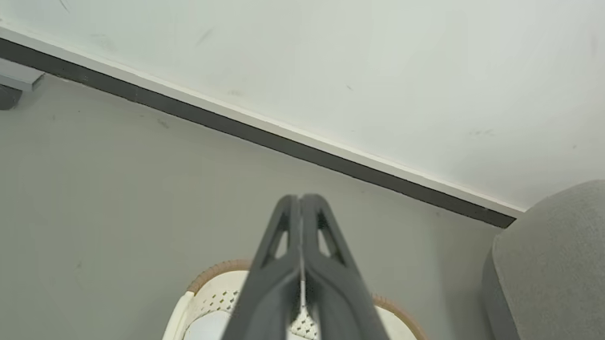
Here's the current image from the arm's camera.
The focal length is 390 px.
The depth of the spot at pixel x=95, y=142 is 67.5 centimetres.
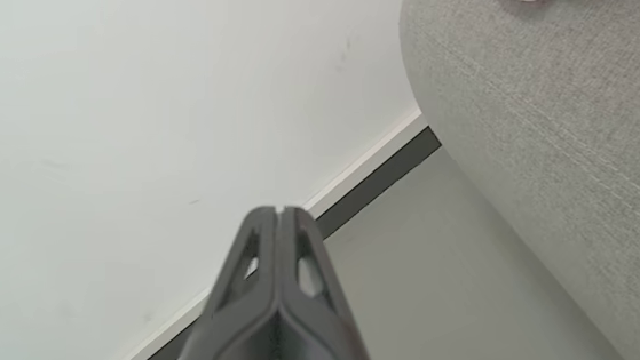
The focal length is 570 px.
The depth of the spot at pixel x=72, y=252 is 76.7 centimetres.
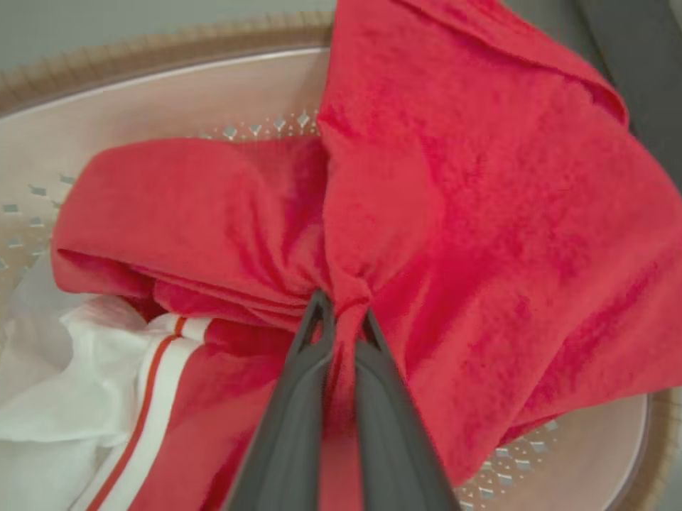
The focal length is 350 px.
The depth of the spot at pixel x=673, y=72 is 26.1 centimetres.
